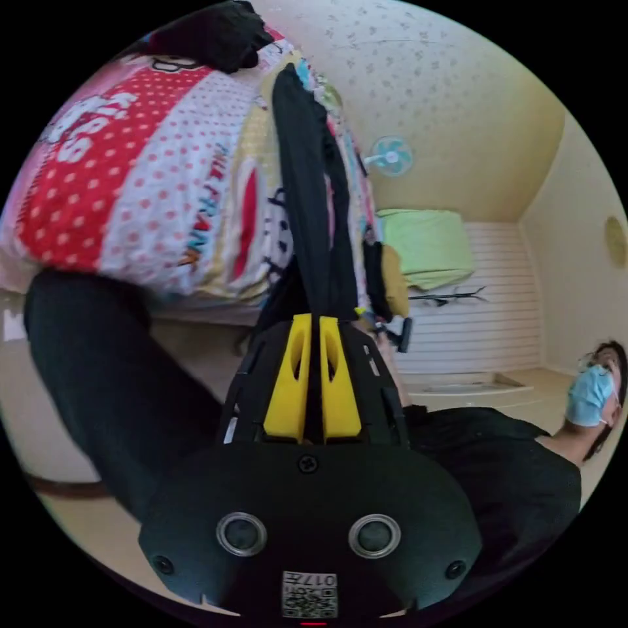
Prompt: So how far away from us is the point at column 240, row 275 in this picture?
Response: It's 20.4 centimeters away.

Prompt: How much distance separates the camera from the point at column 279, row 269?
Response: It's 25.0 centimeters away.

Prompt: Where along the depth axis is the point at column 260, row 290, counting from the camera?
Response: Approximately 23.7 centimeters.

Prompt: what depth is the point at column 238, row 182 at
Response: About 17.4 centimeters.

